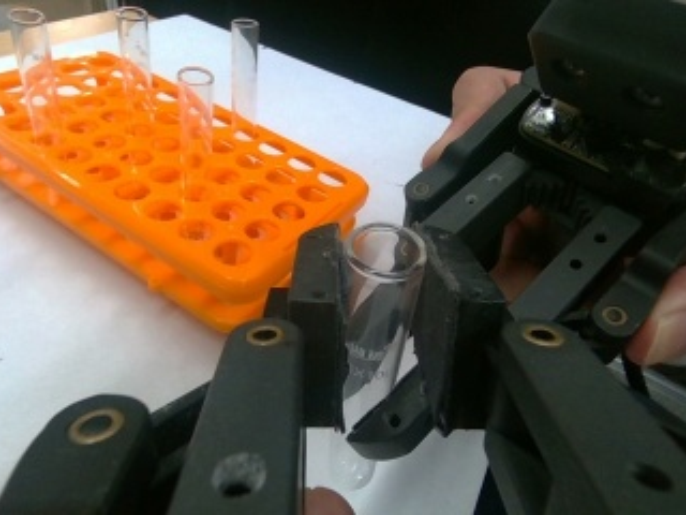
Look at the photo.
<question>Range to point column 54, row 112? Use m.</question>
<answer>It's roughly 0.244 m from the lens.</answer>
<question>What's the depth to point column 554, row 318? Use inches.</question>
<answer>I'd say 4.5 in.</answer>
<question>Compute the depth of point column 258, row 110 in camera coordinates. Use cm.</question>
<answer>Estimated at 42.3 cm.</answer>
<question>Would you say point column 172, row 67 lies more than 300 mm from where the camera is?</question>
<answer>yes</answer>
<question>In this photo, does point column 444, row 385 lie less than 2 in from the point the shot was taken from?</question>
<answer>no</answer>
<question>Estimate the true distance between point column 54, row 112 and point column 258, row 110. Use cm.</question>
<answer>It's about 20.3 cm.</answer>
